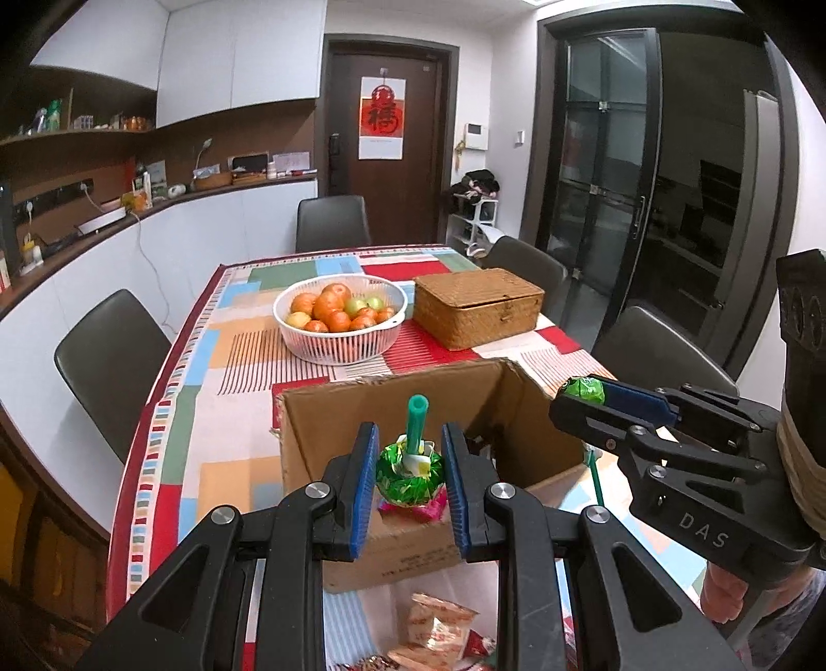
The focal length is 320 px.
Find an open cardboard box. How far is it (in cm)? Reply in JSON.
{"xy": [331, 413], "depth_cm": 28.9}
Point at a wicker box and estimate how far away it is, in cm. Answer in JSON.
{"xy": [478, 306], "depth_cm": 56.4}
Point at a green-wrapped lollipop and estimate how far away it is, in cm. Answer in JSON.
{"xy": [409, 473], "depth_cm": 10.1}
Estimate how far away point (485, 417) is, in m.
0.37
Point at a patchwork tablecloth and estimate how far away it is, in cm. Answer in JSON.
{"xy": [233, 340], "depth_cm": 59.2}
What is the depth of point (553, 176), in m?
1.57
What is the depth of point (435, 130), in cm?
201.2
